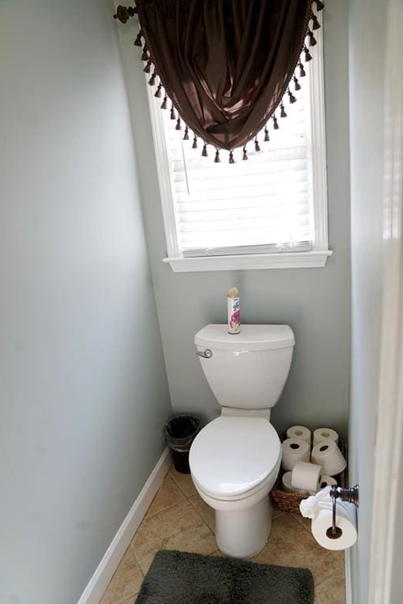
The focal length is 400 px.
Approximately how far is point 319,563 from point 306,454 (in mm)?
410

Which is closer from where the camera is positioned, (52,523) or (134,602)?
(52,523)

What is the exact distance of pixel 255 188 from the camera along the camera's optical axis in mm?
1764

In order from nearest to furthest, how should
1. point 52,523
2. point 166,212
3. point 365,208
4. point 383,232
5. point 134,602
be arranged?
point 383,232
point 365,208
point 52,523
point 134,602
point 166,212

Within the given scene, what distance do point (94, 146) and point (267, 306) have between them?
3.36ft

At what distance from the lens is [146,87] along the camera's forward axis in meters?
1.74

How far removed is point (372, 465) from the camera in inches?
28.4

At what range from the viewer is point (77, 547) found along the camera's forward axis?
1.36 metres

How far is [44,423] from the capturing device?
1.21 m

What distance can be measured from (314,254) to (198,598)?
142 cm

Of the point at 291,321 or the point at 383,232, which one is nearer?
the point at 383,232

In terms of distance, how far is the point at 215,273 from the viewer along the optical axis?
6.25 feet

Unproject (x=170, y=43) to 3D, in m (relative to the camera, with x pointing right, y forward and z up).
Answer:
(-0.12, 1.58, 1.03)

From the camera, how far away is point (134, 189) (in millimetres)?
1818

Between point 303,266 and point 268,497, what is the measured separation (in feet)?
3.35

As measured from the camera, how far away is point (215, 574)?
5.04 feet

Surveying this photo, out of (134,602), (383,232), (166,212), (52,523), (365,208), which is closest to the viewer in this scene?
(383,232)

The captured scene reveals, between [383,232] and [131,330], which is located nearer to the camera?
[383,232]

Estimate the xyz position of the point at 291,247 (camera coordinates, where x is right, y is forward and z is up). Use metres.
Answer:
(0.40, 1.77, 0.24)

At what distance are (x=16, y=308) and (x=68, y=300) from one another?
240mm

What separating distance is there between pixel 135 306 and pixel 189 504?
977 mm

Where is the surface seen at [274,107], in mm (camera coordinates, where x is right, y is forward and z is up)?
(283, 1550, 756)

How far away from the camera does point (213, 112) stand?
1.61 metres
